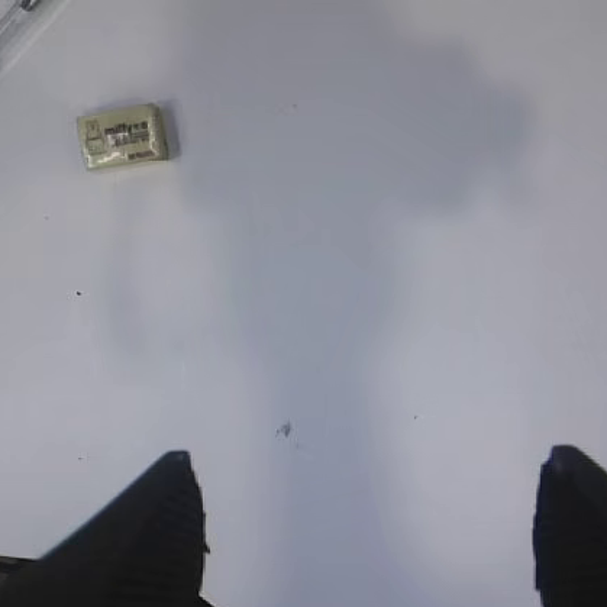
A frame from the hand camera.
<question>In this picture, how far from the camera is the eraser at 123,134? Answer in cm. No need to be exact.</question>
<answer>Roughly 29 cm.</answer>
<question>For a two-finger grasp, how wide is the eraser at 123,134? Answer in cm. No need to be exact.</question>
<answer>That'd be about 2 cm.</answer>
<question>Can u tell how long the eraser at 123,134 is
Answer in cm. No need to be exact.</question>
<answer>3 cm end to end.</answer>
